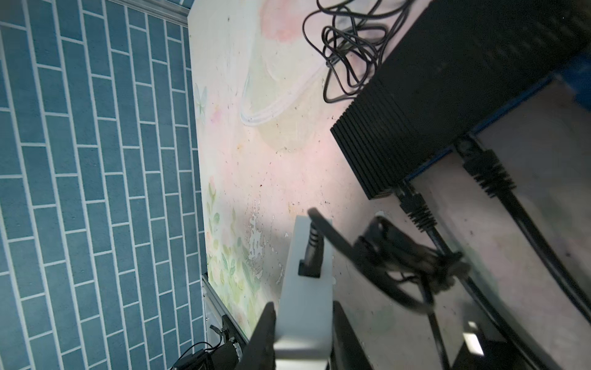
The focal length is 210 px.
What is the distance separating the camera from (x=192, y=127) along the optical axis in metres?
0.644

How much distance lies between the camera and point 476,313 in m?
0.133

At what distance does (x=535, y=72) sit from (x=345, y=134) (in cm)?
10.0

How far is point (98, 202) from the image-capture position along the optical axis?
1.716 ft

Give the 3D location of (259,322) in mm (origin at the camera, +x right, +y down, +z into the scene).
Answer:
(-16, 46, 80)

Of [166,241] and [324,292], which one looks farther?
[166,241]

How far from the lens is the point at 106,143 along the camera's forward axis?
52.2 centimetres

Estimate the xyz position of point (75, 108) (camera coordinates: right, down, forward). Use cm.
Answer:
(-52.2, -18.5, 48.3)

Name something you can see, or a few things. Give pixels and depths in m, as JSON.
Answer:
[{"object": "black plug", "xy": [310, 256], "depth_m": 0.089}]

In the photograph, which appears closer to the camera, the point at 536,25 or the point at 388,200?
the point at 536,25

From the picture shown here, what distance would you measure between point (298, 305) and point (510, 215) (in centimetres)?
11.7

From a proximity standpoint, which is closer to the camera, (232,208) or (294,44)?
(294,44)

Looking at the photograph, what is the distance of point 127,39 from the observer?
530mm

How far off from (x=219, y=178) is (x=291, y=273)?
43.8 centimetres

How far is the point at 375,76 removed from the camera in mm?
142

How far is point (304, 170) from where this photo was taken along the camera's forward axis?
0.818 feet

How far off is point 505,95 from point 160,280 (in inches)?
31.38

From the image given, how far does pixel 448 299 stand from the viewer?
0.145 metres
